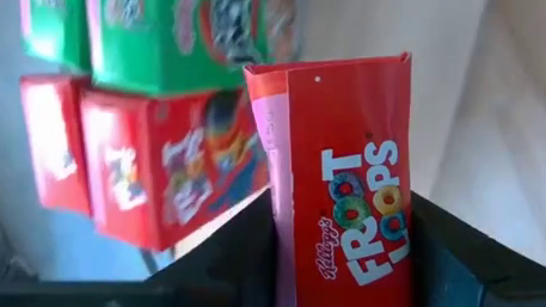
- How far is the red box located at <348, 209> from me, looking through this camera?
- Approx. 0.078 m
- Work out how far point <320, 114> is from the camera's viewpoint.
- Approx. 0.076 m
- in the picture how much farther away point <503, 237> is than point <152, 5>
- Approx. 0.106 m
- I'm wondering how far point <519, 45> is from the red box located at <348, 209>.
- Approx. 0.213 m
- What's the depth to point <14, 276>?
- Approx. 2.666 m
